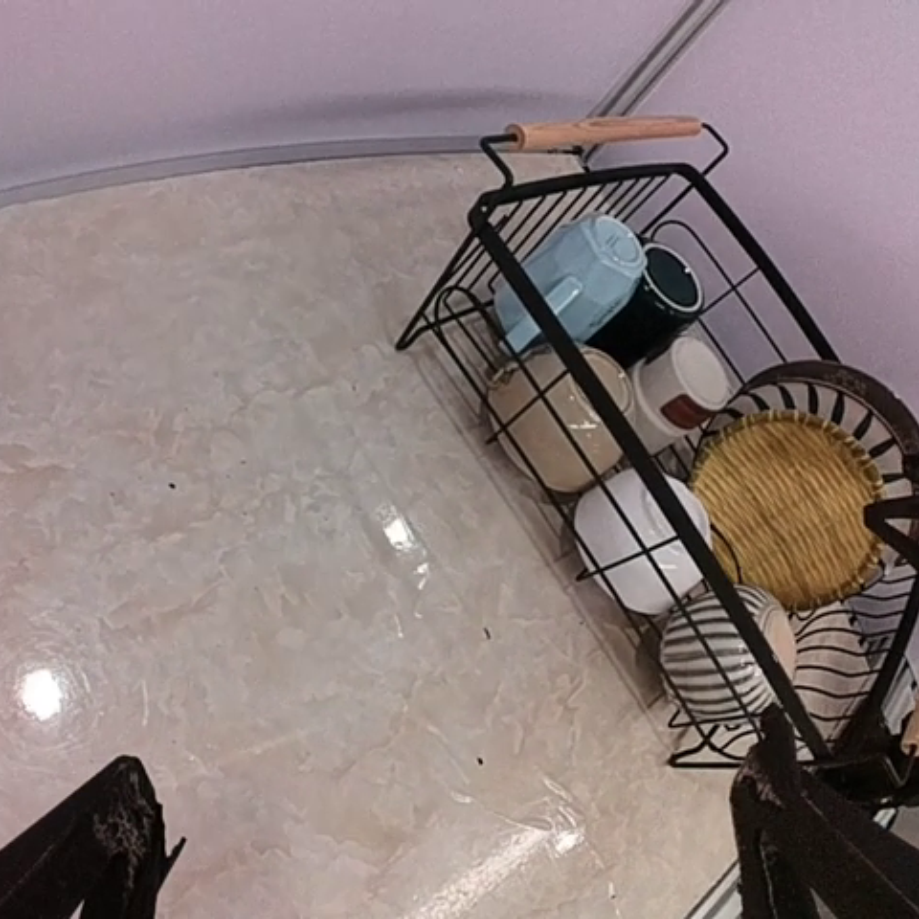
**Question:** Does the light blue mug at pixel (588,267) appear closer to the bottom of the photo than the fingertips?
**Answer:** no

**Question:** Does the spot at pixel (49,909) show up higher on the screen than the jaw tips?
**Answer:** no

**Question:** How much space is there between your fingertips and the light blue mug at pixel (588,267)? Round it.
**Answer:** 42 centimeters

